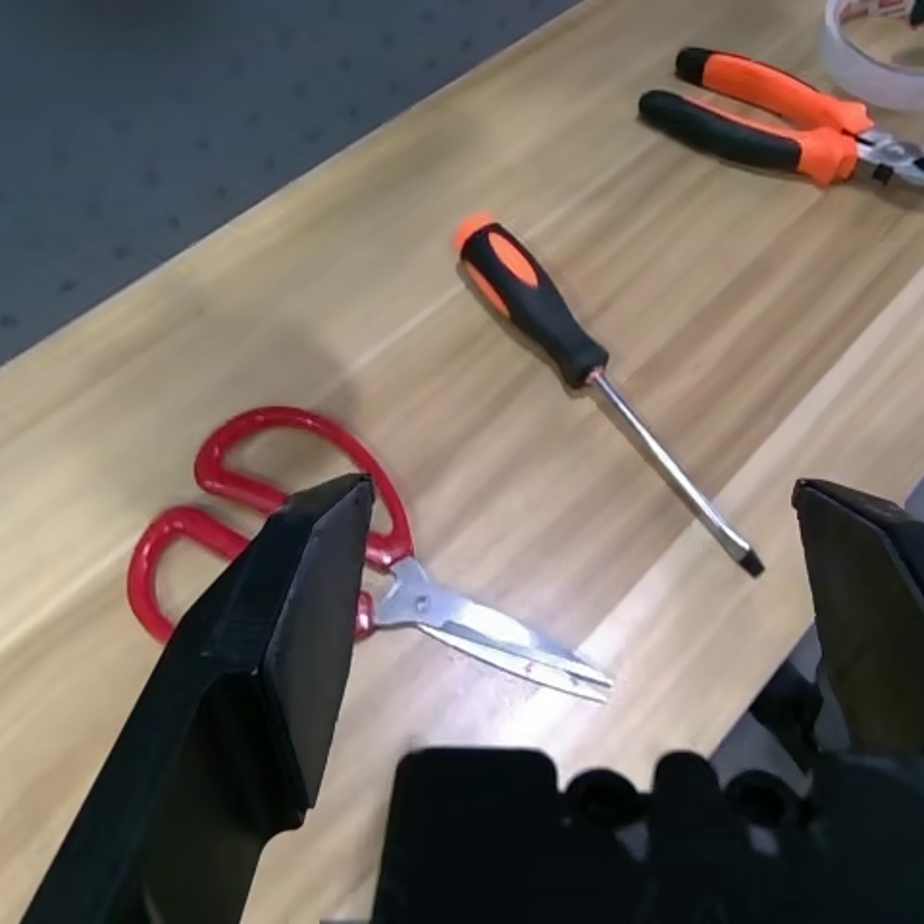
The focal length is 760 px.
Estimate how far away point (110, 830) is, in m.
0.064
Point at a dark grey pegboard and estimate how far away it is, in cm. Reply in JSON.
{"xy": [101, 133], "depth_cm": 26.5}
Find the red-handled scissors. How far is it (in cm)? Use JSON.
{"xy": [416, 601], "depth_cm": 25.2}
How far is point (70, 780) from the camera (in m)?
0.225
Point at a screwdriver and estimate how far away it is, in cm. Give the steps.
Pixel: (503, 268)
Opposite edges: (462, 223), (762, 572)
Apparent span = √((762 - 462)² + (572 - 223)²) = 460 px
Actual span ≈ 18.5 cm
Depth = focal length · actual span / apparent span = 760 · 18.5 / 460 = 30.6 cm
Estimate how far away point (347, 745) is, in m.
0.232
